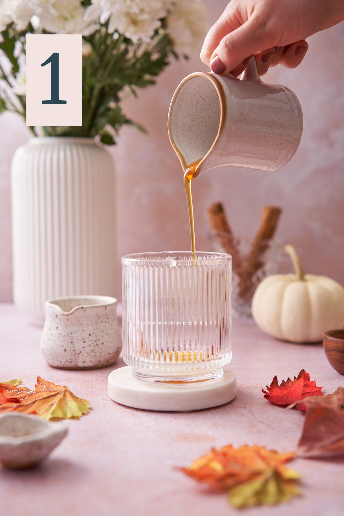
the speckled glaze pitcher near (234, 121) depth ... 56 centimeters.
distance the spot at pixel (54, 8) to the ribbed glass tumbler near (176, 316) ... 35 centimeters.
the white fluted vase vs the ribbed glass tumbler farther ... The white fluted vase.
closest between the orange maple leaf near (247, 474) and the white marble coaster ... The orange maple leaf.
